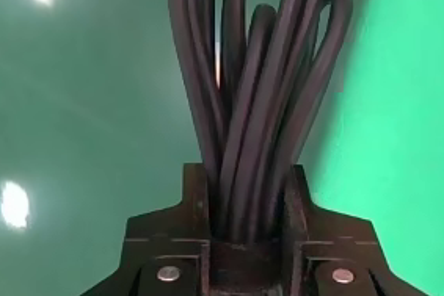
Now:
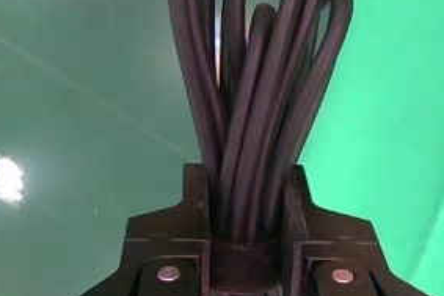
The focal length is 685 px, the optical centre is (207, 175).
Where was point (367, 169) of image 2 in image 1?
[385, 199]
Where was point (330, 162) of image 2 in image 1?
[347, 191]
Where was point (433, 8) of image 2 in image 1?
out of view
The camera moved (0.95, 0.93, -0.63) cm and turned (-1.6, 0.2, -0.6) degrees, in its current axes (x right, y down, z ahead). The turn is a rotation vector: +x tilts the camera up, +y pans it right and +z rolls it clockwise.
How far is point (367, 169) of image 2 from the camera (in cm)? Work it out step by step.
In image 1: (385, 199)
Lens distortion: small
With the camera's turn undone = (385, 199) rotated by (1.6, -0.2, 0.6) degrees = (382, 182)
Parallax in x = 382 − 367 = 15 px
Pixels from centre = 382 − 207 = 175 px
Depth = (focal length × move right − pixels from centre × move ahead) / parallax = (685 × 0.95 − 175 × (-0.63)) / 15 = (650.75 − (-110.25)) / 15 = 761 / 15 = 50.7 cm
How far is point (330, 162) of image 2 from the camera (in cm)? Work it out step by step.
In image 1: (347, 191)
Lens distortion: small
With the camera's turn undone = (347, 191) rotated by (1.6, -0.2, 0.6) degrees = (344, 173)
Parallax in x = 344 − 330 = 14 px
Pixels from centre = 344 − 207 = 137 px
Depth = (focal length × move right − pixels from centre × move ahead) / parallax = (685 × 0.95 − 137 × (-0.63)) / 14 = (650.75 − (-86.31)) / 14 = 737.06 / 14 = 52.6 cm
